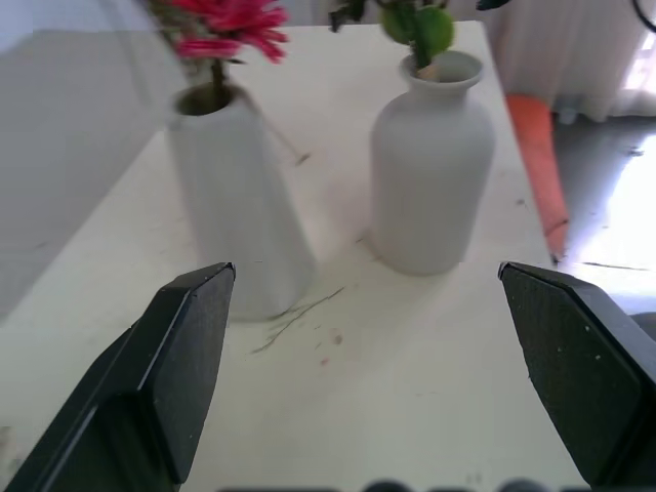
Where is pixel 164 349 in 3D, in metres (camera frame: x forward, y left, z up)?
(0.063, 0.026, -0.016)

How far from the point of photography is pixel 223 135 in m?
0.197

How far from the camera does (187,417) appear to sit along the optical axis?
0.228ft

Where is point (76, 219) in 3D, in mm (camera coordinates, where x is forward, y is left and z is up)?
(372, 234, 27)

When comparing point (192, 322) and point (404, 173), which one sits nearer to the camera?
point (192, 322)

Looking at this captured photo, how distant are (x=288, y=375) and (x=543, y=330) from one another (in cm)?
19.4

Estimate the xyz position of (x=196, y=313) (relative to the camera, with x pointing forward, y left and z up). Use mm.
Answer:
(75, 25, -12)

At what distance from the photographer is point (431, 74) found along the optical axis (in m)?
0.233

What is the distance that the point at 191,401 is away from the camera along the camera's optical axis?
0.072 metres

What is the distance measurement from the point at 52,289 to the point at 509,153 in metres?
0.418

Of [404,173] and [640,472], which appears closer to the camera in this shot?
[640,472]

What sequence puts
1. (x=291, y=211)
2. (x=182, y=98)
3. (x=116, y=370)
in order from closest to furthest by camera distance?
(x=116, y=370), (x=182, y=98), (x=291, y=211)

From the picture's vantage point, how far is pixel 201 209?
21.5cm

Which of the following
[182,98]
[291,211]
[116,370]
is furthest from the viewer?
[291,211]

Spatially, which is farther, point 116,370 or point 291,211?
point 291,211

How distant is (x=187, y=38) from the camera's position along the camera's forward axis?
0.159 meters

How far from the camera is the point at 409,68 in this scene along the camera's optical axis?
22.8 centimetres

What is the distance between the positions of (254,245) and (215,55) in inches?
4.28

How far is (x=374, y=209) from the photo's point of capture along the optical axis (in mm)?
280

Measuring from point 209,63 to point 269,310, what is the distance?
0.524 ft

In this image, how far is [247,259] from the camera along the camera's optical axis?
0.244 meters

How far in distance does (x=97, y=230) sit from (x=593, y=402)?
0.389 meters

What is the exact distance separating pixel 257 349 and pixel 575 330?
22.0 centimetres
